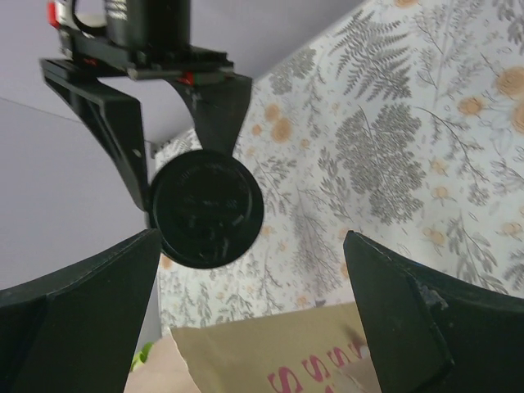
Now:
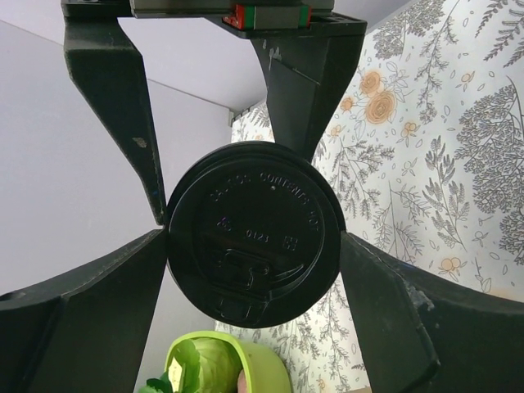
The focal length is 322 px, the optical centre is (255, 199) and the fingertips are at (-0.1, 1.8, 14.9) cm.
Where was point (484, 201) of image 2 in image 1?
[358, 187]
